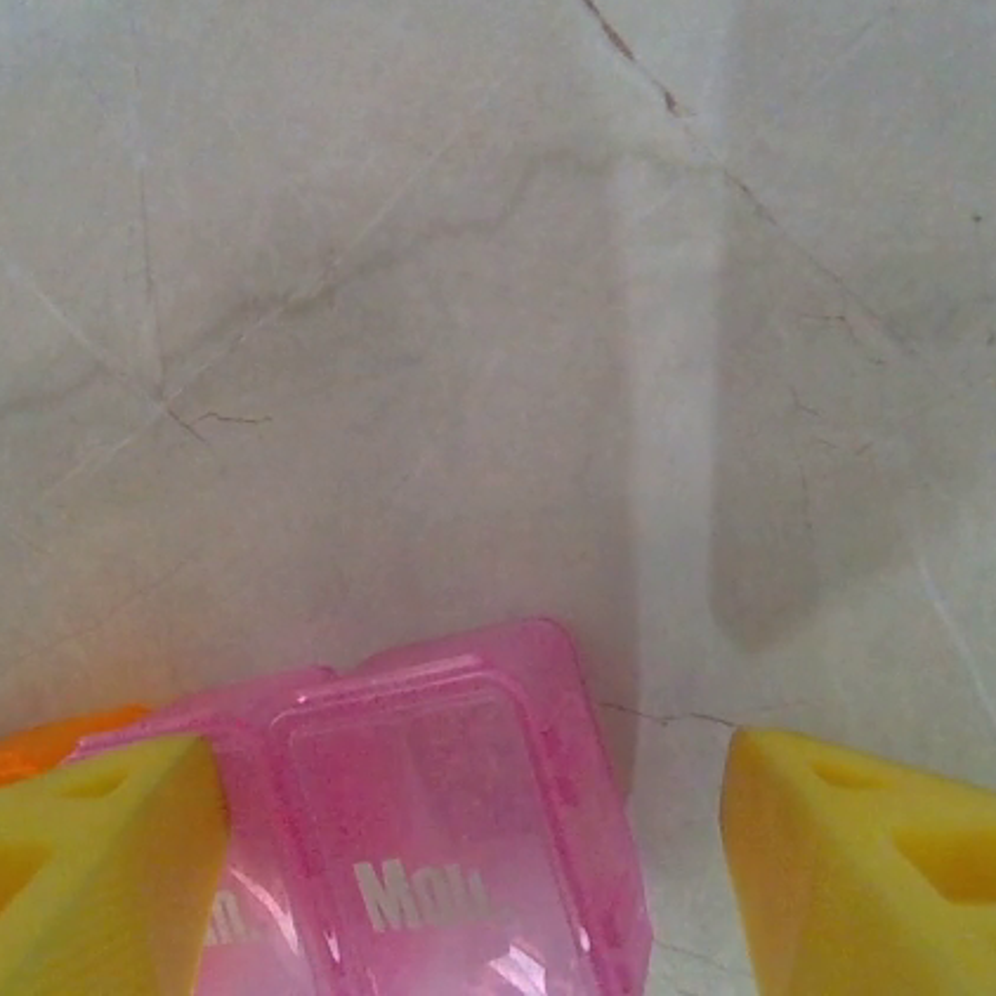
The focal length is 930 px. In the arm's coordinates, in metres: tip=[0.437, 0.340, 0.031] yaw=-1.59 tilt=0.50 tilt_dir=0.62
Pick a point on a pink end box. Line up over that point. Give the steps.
Pink end box: at (433, 843)
Going straight down, the gripper lands at: (466, 782)
Offset right in the image ≈ -0.001 m
Offset up in the image ≈ -0.003 m
Image right, in the arm's axes = (cos(yaw), sin(yaw)) = (cos(-1.59), sin(-1.59)) = (-0.019, -1.000)
Image up, in the arm's axes = (-sin(yaw), cos(yaw)) = (1.000, -0.019)
Move = offset right × image right + offset up × image up = -0.001 × (-0.019, -1.000) + (-0.003) × (1.000, -0.019) = (-0.003, 0.001) m
Goal = tip + move = (0.437, 0.340) + (-0.003, 0.001) = (0.434, 0.341) m
Distance to move = √((-0.003)² + 0.001²) = 0.003 m
Already lined up (within 0.02 m)? 0.003 < 0.02, so yes
